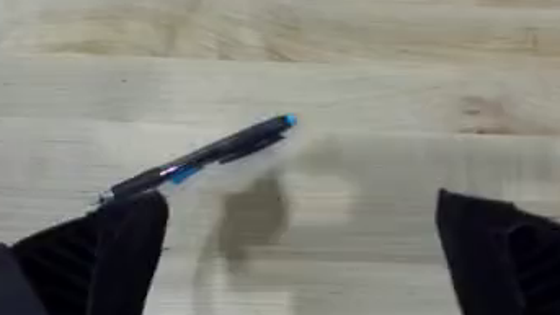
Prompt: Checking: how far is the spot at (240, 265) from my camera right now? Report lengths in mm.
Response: I'd say 407mm.

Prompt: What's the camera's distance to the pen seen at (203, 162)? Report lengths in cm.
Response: Close to 40.6cm.

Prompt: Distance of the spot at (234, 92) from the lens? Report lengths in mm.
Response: It's about 414mm away.

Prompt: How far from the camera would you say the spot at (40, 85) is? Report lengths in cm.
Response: About 41.4cm from the camera.

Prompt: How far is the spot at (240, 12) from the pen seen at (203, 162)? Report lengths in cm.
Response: Looks like 10.8cm.

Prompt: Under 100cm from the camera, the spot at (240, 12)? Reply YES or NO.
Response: YES

